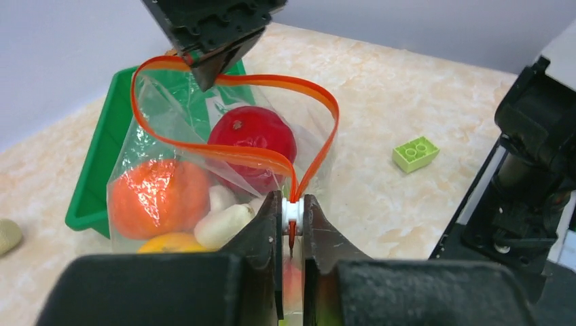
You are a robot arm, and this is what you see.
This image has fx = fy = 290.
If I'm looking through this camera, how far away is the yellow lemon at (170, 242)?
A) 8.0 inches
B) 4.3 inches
A) 8.0 inches
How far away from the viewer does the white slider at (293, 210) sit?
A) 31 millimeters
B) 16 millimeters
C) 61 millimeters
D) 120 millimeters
D) 120 millimeters
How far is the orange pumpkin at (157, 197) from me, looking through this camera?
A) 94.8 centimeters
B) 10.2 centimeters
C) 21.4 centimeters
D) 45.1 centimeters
C) 21.4 centimeters
